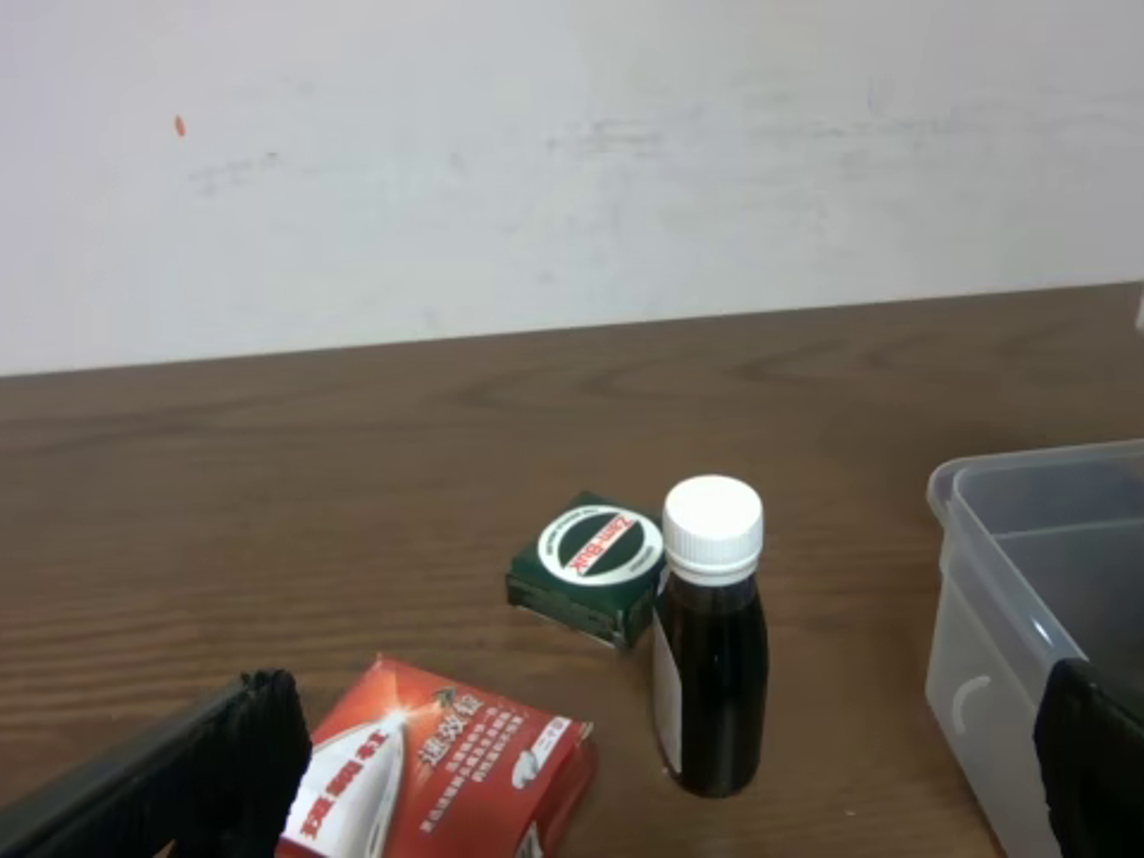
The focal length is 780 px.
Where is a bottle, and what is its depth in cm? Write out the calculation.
Pixel: (711, 630)
Edge pixels: (656, 637), (766, 637)
Apparent span = 766 - 656 = 110 px
Actual span ≈ 3.5 cm
Depth = focal length · actual span / apparent span = 780 · 3.5 / 110 = 24.8 cm
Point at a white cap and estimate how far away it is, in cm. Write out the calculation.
Pixel: (711, 513)
Edge pixels: (712, 475), (712, 585)
Apparent span = 585 - 475 = 110 px
Actual span ≈ 3.3 cm
Depth = focal length · actual span / apparent span = 780 · 3.3 / 110 = 23.4 cm
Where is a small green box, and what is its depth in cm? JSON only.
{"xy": [585, 573], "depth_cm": 33.5}
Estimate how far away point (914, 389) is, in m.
0.52
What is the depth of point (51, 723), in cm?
30.5
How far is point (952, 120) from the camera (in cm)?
56.7
